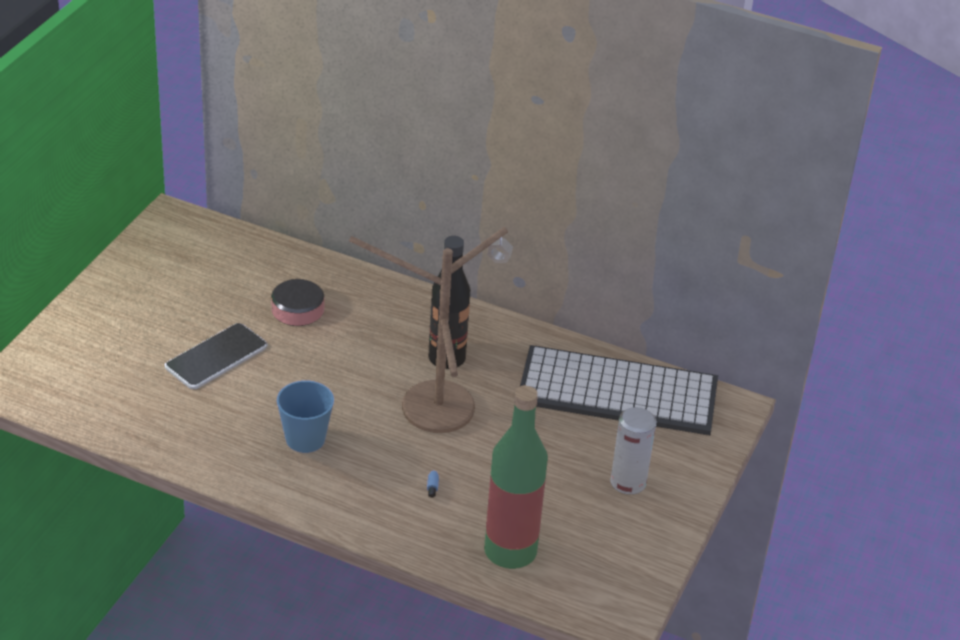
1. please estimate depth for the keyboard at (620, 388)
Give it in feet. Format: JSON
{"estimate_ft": 9.7}
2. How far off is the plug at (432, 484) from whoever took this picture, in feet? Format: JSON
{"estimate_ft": 9.2}
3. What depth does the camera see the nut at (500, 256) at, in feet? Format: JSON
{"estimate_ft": 9.3}
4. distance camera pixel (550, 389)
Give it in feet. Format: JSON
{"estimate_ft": 9.7}
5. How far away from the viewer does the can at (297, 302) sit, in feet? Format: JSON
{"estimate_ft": 10.0}
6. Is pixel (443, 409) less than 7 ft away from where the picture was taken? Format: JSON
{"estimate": false}
